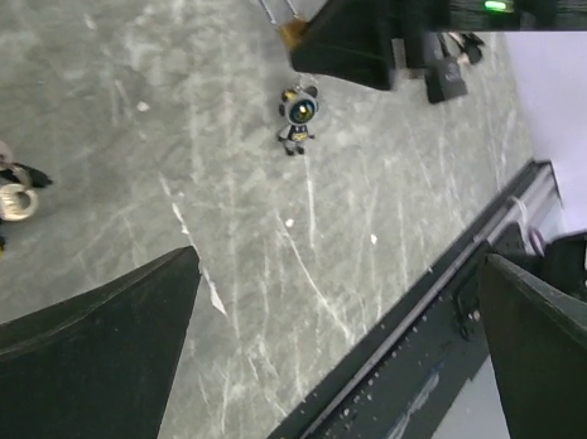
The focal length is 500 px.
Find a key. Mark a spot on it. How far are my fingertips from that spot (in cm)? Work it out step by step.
Where the fingertips would meet: pixel (337, 262), depth ~ 14.9 cm
Key: pixel (18, 201), depth ~ 24.5 cm
Ahead = object depth - fingertip depth = 24.5 - 14.9 = 9.6 cm
Right of the fingertips ~ -16.4 cm
Down from the fingertips ~ -1.9 cm
Total distance = sqrt(ahead**2 + right**2 + down**2) = sqrt(9.6**2 + (-16.4)**2 + (-1.9)**2) = 19.1 cm
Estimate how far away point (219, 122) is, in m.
0.357
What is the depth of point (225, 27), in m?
0.367
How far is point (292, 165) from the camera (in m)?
0.407
